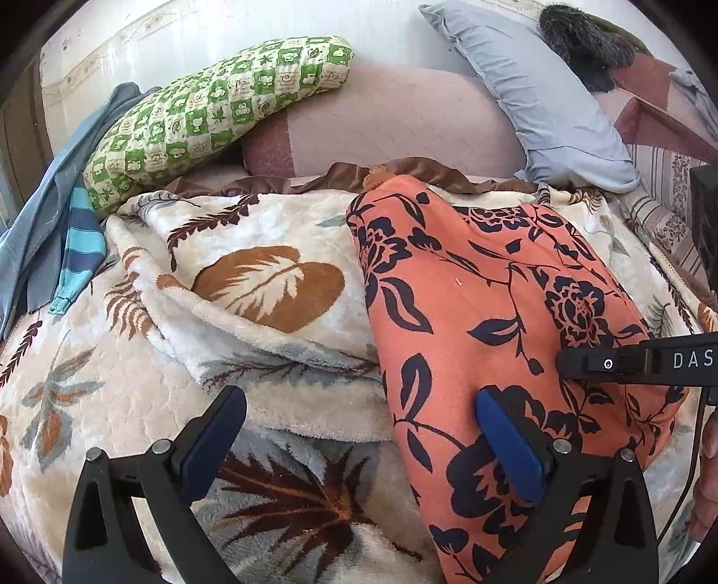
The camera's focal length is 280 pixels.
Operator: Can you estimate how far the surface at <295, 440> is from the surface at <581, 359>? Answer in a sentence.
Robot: My estimate is 6.4 inches.
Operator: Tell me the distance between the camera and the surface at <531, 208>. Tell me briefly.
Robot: Roughly 8.3 inches from the viewpoint.
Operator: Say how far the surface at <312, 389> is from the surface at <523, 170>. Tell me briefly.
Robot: About 21.7 inches.
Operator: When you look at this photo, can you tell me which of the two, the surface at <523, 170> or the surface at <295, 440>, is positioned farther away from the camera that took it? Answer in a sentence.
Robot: That would be the surface at <523, 170>.
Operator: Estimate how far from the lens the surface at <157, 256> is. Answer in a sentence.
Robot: I'd say 9.2 inches.
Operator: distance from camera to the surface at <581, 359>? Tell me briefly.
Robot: Depth: 4.5 inches.
